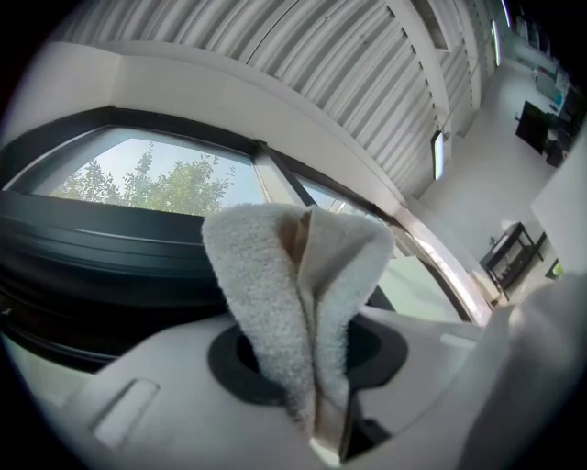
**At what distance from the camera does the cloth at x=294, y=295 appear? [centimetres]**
~6.4 centimetres

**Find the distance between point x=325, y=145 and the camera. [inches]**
~37.6 inches

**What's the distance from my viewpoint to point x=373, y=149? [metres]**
~1.313 metres

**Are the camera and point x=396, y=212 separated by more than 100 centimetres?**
yes

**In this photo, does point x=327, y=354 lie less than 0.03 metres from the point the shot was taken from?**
no

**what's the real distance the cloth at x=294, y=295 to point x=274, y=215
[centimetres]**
~4.3 centimetres

